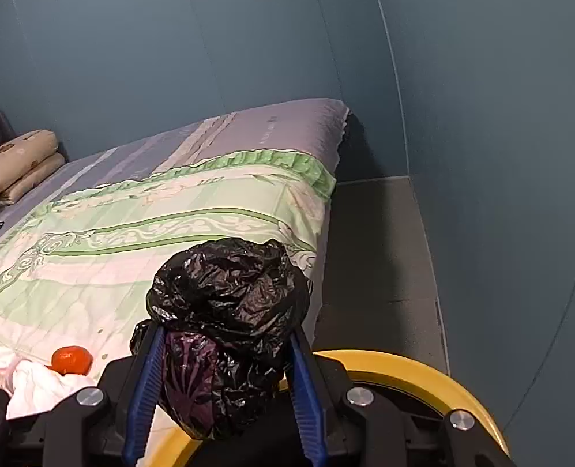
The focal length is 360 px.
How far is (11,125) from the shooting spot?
1.951 meters

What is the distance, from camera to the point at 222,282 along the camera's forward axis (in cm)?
10.4

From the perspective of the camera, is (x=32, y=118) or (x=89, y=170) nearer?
(x=89, y=170)

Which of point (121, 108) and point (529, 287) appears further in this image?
point (121, 108)

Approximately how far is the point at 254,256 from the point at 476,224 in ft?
1.961

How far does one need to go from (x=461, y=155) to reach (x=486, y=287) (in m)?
0.264

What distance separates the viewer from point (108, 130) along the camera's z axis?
6.181 feet

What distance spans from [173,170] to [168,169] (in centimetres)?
11.1

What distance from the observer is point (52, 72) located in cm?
169.7

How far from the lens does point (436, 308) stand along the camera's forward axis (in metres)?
0.984

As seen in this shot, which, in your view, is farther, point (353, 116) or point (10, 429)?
point (353, 116)

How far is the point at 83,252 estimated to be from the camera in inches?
26.01

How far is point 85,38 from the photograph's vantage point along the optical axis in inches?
61.34

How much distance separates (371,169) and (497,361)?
1.417 meters

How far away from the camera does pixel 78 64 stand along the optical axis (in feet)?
5.428

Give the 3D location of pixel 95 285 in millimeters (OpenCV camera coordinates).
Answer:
(-325, 90, 536)

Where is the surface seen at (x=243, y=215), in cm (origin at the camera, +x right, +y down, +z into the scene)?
(-7.4, -3.1, 60.0)
